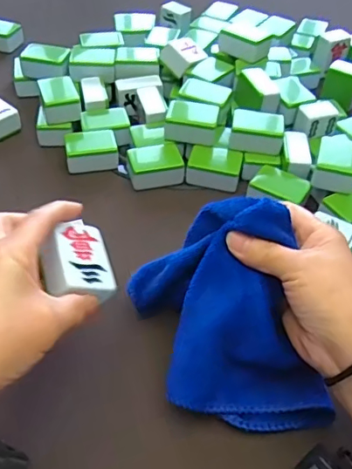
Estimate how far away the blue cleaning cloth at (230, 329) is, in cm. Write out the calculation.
Edge pixels: (209, 202), (261, 433)
True size ≈ 16.0 cm
Size in pixels = sqrt((261 - 209)^2 + (433 - 202)^2) = 237 px
Focal length ≈ 510 px
Depth = focal length * true size / size in pixels = 510 * 16.0 / 237 = 34.4 cm
